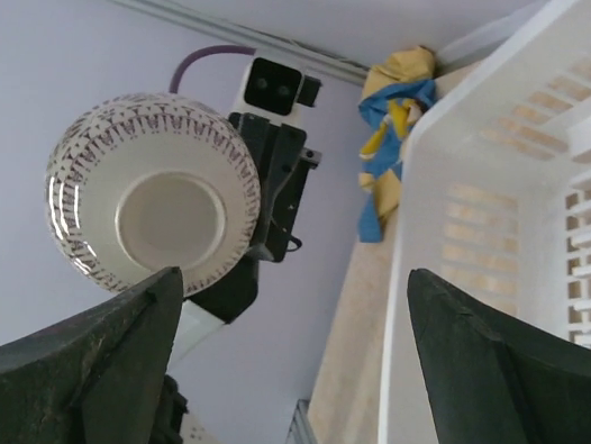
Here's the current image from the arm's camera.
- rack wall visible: 1
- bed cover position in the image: no bed cover in view
